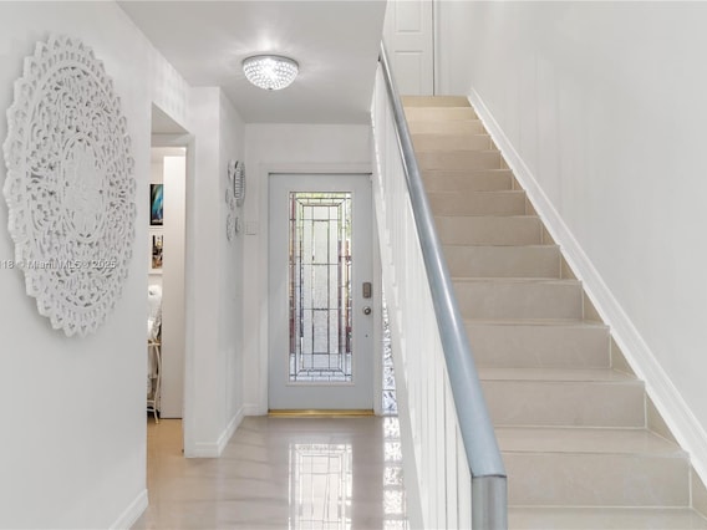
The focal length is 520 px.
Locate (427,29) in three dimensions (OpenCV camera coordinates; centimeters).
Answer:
(78, -248, 546)

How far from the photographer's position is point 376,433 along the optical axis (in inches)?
151

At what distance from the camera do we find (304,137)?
14.6ft

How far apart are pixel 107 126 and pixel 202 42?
88cm

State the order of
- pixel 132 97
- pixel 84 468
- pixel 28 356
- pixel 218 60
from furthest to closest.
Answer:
pixel 218 60 → pixel 132 97 → pixel 84 468 → pixel 28 356

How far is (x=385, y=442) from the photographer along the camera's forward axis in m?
3.64

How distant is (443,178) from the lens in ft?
11.3

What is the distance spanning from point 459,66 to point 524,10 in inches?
67.2

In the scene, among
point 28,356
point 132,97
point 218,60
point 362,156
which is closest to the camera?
point 28,356

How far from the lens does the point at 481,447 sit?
81 centimetres

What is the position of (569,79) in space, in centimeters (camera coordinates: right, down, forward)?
(114, -98, 275)

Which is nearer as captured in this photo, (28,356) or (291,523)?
(28,356)

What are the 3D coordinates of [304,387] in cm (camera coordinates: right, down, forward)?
(-42, 104, 443)

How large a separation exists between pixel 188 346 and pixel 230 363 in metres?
0.48

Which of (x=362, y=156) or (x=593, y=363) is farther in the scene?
(x=362, y=156)

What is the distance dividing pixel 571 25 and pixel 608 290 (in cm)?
142

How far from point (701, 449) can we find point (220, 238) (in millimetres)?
2889

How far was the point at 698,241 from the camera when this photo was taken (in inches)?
67.6

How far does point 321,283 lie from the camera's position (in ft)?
14.7

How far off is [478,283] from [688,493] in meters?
1.21

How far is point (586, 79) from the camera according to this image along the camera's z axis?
2.56 metres

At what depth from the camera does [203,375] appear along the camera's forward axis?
346cm
